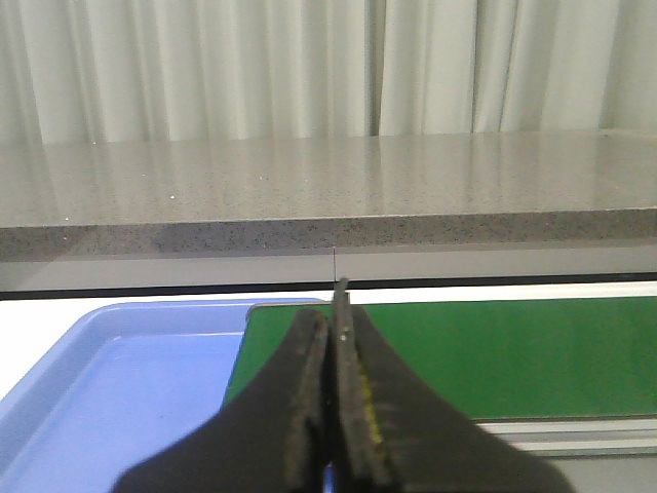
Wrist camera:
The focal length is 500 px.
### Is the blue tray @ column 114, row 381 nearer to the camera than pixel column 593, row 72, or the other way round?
the blue tray @ column 114, row 381

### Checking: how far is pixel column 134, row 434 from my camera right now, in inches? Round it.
~15in

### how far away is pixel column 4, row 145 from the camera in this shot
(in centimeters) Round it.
~113cm

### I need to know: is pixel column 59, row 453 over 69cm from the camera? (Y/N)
N

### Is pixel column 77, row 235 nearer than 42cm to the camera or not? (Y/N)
N

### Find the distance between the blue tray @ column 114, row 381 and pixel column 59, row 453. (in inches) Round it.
~3in

